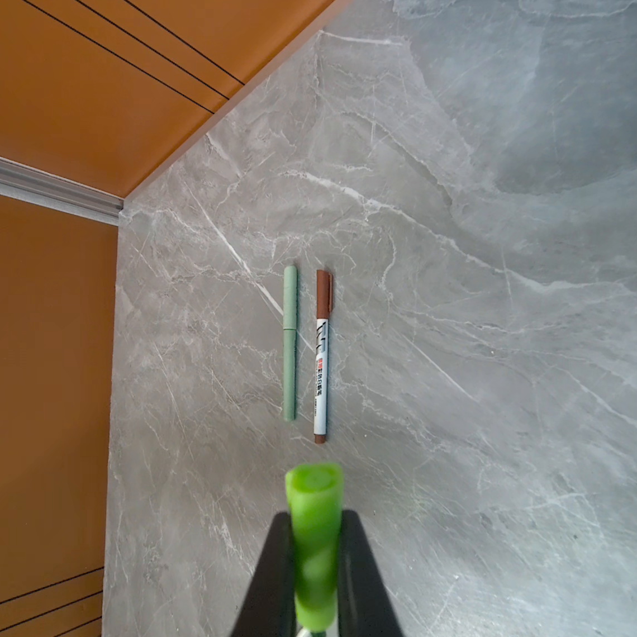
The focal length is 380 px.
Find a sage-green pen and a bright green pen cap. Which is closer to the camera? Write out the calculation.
Sage-green pen: at (291, 269), depth ≈ 36.3 cm
Bright green pen cap: at (313, 481), depth ≈ 8.2 cm
Comparison: 8.2 < 36.3
Closer to the camera: bright green pen cap
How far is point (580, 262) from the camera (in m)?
0.215
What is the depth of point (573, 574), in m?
0.203
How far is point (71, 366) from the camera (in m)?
0.657
